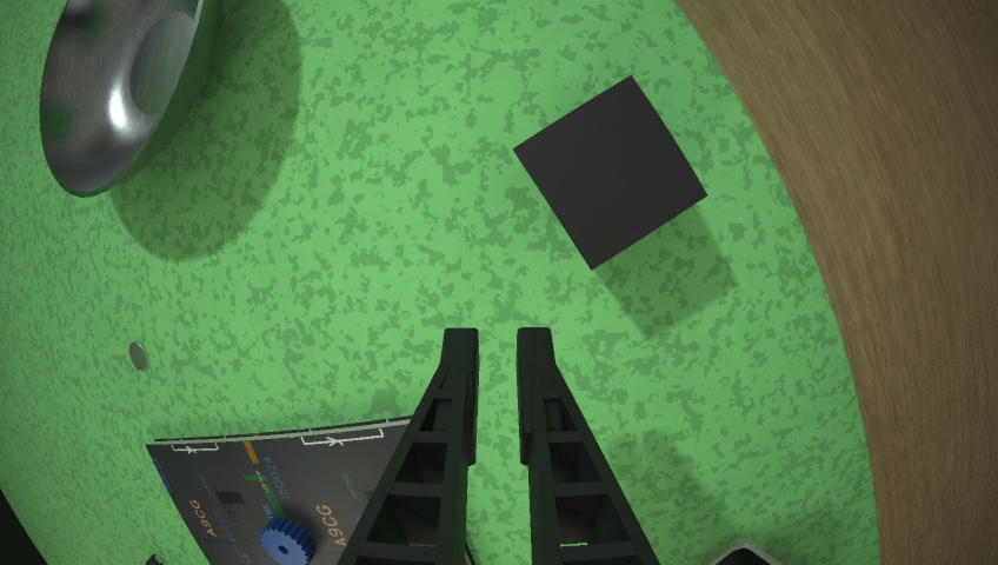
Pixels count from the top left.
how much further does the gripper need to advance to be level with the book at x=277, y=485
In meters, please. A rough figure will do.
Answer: 0.03 meters
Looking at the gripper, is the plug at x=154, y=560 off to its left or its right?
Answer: left
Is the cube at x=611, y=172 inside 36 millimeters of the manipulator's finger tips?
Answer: nope
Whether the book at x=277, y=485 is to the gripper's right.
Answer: nope
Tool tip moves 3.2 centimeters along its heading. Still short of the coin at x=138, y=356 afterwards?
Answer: yep
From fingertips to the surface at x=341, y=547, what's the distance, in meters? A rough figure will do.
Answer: 0.19 meters
